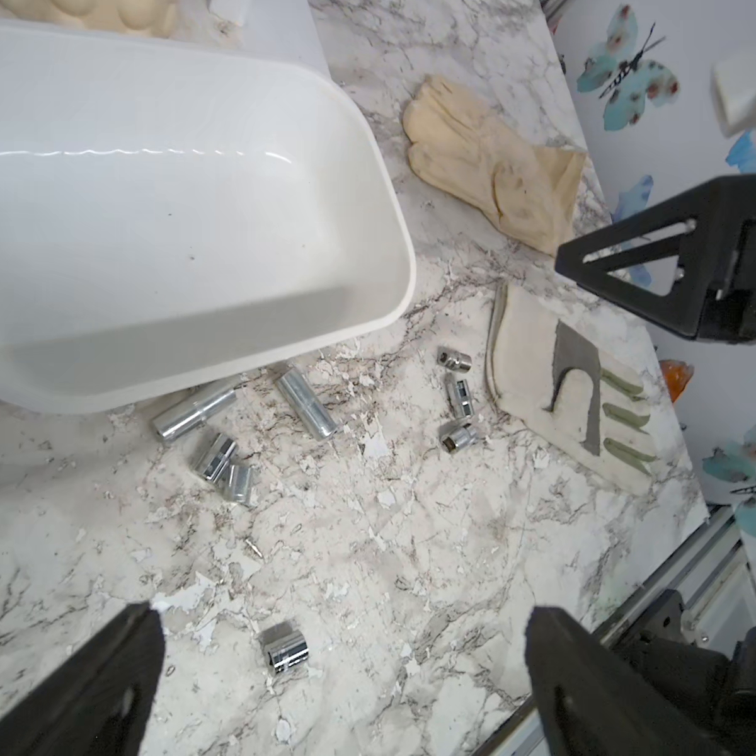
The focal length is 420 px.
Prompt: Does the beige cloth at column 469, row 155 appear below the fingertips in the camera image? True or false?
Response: False.

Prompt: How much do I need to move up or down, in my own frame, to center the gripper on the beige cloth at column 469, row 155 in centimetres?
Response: Around 8.9 cm up, I think.

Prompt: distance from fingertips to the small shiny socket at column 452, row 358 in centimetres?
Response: Looks like 29.6 cm.

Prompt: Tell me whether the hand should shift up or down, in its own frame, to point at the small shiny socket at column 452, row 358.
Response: It's down in the gripper's frame.

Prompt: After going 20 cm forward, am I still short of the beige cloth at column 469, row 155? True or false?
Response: True

